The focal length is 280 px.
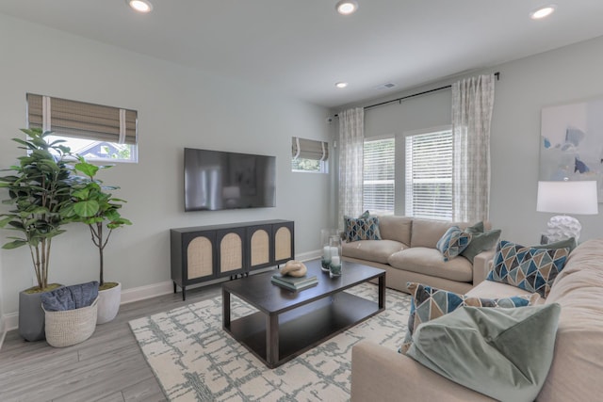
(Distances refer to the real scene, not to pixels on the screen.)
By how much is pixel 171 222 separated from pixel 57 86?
1719 millimetres

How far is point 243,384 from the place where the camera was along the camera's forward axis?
1.79 meters

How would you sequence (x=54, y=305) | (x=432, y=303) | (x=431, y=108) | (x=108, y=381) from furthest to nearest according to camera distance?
(x=431, y=108) → (x=54, y=305) → (x=108, y=381) → (x=432, y=303)

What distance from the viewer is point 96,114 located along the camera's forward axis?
114 inches

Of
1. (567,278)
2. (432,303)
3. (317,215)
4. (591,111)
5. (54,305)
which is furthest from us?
(317,215)

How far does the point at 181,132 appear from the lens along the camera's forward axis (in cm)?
347

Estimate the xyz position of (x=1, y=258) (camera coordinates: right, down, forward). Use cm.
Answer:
(-264, 51, 247)

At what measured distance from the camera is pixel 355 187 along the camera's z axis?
4941mm

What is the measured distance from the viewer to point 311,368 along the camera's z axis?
194 centimetres

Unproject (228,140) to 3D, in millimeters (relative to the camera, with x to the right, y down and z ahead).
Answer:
(-1015, -838, 3904)

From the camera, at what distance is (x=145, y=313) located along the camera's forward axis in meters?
2.85

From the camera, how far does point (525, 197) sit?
335 cm

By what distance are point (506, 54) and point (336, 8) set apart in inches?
87.5

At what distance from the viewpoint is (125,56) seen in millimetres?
3059

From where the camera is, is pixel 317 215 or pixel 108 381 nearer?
pixel 108 381

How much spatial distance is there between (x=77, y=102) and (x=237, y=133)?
179 cm

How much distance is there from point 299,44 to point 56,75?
238cm

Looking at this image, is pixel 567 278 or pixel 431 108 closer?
pixel 567 278

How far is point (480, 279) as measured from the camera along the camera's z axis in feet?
9.05

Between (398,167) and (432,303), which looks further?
(398,167)

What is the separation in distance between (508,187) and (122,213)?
178 inches

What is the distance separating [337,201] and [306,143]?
1.25 metres

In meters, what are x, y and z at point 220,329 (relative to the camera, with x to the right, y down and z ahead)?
(-0.72, 1.13, 2.48)
